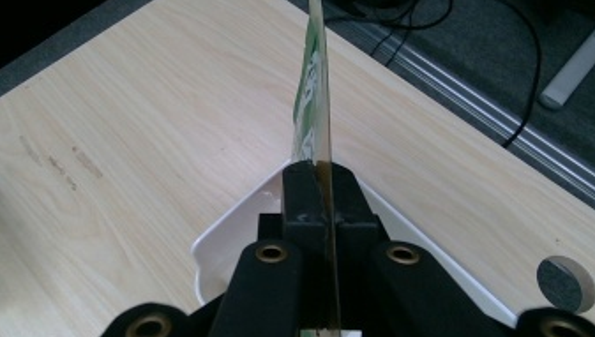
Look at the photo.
**Question:** Give me the difference in range between point (461, 104) and point (228, 262), the first being farther.
**Answer:** I'd say 93 cm.

**Question:** Which is closer to the camera if you compare point (89, 191) and point (225, 52)?
**Answer:** The closer one is point (89, 191).

**Question:** Identify the one closer to the camera: point (83, 164) or point (417, 239).
**Answer:** Point (417, 239) sits closer.

**Question:** Along the viewing direction, how far away is point (373, 145)?
**Answer:** Somewhere near 41 cm.

**Question:** Not the pixel distance, the real one: how far is point (417, 239) from point (225, 52)?
**Answer:** Estimated: 31 cm.

